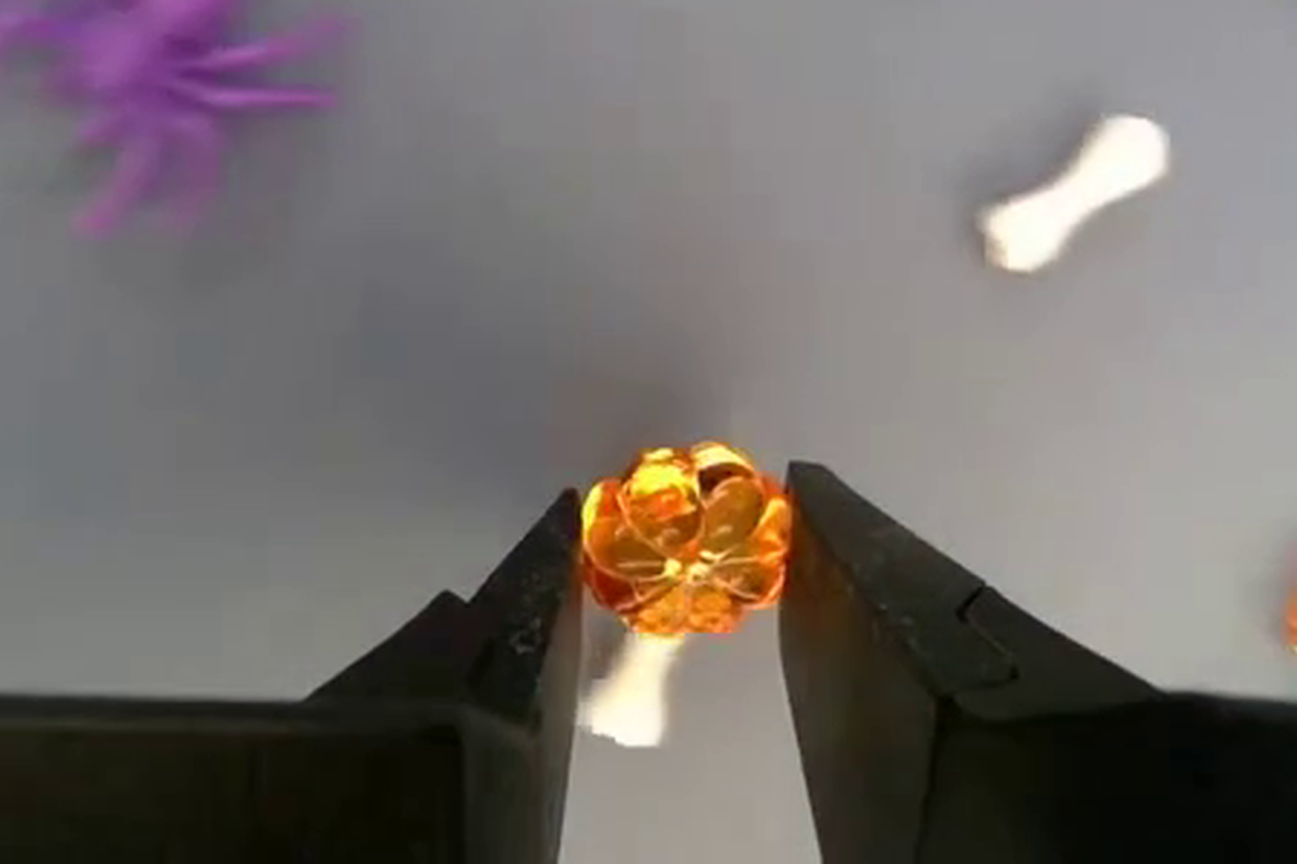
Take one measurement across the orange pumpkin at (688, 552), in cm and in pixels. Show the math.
Actual span ≈ 1.9 cm
Edge pixels: (676, 449), (697, 630)
Span in the image = √((697 - 676)² + (630 - 449)²) = 182 px
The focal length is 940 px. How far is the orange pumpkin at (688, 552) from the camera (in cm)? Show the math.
Distance = focal length × actual span / span in the image = 940 × 1.9 / 182 = 9.8 cm
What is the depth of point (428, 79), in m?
0.096
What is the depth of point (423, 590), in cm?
11.3
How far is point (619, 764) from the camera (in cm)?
13.0
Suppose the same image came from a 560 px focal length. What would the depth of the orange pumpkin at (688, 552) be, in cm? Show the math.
Distance = focal length × actual span / span in the image = 560 × 1.9 / 182 = 5.8 cm
